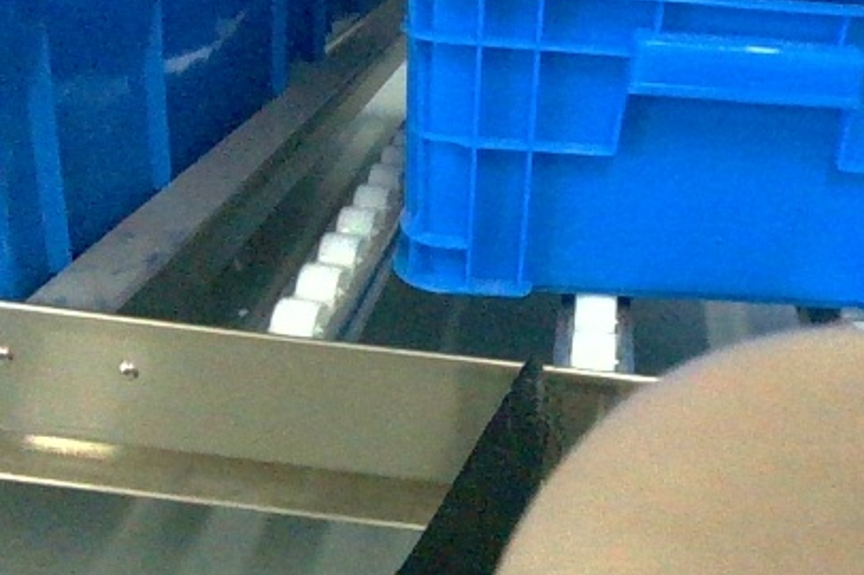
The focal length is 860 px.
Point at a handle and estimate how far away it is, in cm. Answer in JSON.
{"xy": [743, 71], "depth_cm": 38.3}
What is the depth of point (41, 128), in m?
0.377
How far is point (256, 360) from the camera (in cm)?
37.0
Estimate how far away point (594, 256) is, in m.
0.436
